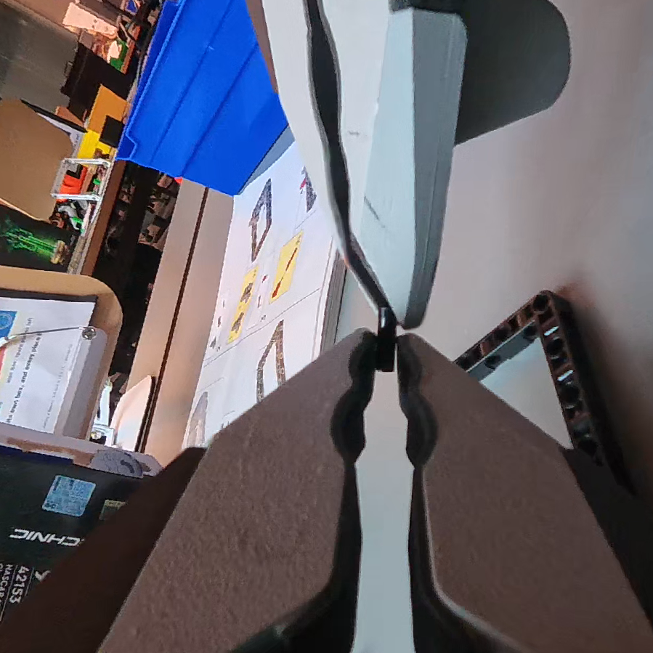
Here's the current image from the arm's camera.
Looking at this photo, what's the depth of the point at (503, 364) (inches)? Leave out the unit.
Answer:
7.1
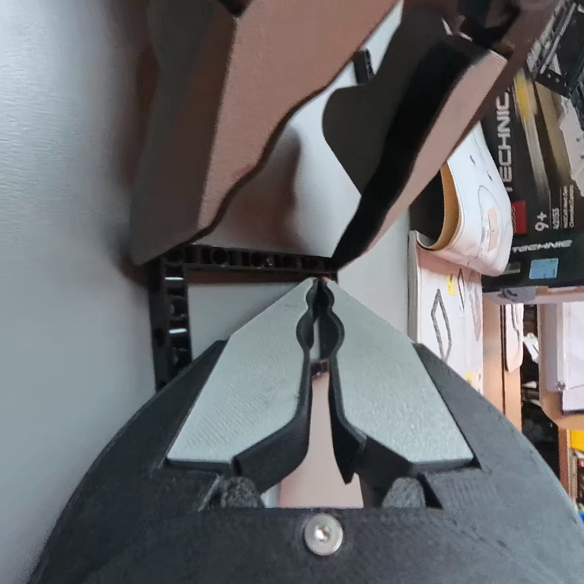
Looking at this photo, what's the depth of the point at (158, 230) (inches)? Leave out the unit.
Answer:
3.5
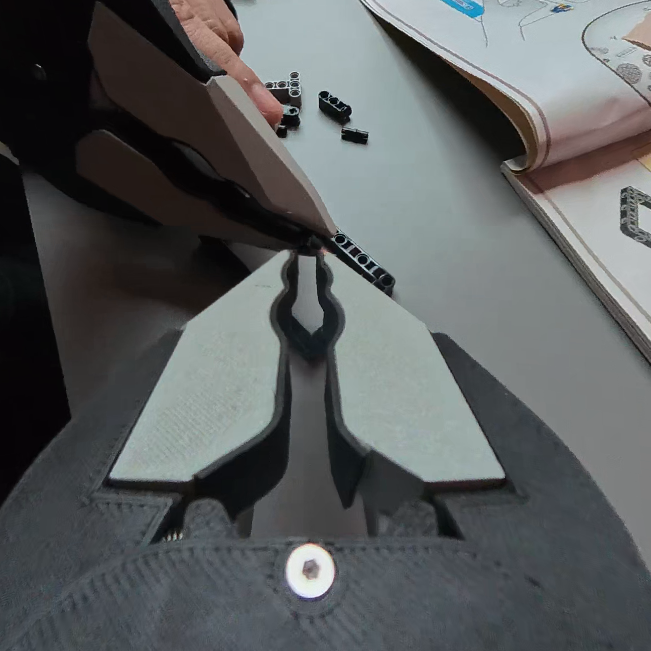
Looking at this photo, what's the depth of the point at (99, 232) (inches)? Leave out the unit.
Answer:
8.3
